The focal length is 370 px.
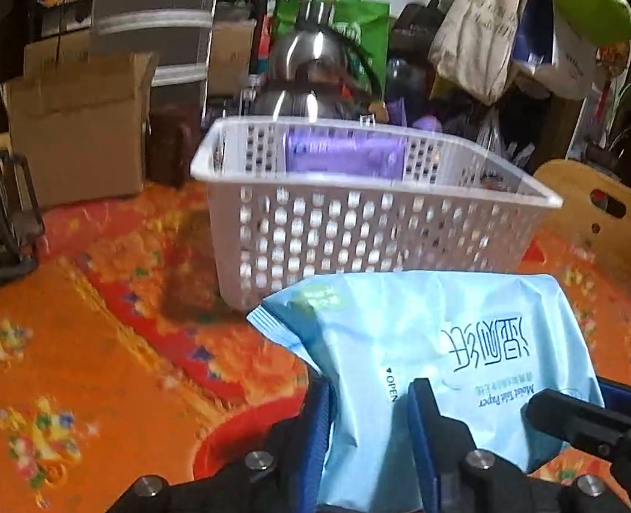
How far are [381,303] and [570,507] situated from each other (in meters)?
0.098

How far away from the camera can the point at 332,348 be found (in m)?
0.123

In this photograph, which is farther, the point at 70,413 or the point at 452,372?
the point at 70,413

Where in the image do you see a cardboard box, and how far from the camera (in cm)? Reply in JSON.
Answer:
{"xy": [78, 124], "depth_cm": 40.8}

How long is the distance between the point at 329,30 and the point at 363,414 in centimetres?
53.4

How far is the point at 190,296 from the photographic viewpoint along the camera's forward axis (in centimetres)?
31.8

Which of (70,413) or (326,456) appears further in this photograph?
(70,413)

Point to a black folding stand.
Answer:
(12,208)

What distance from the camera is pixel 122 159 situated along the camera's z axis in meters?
0.460

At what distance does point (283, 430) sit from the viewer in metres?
0.091

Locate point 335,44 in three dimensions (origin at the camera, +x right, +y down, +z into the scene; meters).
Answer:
(0.018, -0.314, 0.486)

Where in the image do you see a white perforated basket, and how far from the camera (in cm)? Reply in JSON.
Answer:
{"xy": [354, 238], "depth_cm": 25.9}

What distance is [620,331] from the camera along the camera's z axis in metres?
0.319

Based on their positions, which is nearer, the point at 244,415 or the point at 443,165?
the point at 244,415

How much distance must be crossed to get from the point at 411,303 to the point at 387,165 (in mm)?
239

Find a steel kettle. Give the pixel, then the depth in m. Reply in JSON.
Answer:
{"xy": [300, 76], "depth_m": 0.489}

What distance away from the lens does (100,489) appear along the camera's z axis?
15.8cm

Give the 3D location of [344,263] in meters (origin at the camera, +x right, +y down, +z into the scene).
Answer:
(0.021, 0.005, 0.273)

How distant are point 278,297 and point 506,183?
0.312 meters

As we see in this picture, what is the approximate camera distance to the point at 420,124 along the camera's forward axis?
0.719 meters

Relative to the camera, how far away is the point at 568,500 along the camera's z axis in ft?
0.173

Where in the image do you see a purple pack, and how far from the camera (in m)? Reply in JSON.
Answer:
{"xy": [345, 154], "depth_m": 0.340}
